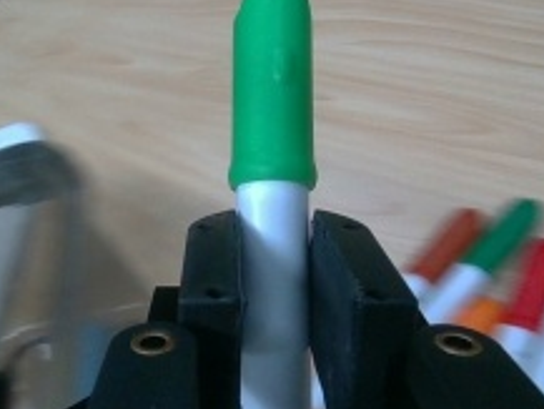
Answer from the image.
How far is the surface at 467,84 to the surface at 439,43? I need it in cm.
3.8 cm
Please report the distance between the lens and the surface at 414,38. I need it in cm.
36.4 cm
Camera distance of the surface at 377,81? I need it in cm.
35.5 cm
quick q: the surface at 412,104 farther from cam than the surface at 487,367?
Yes
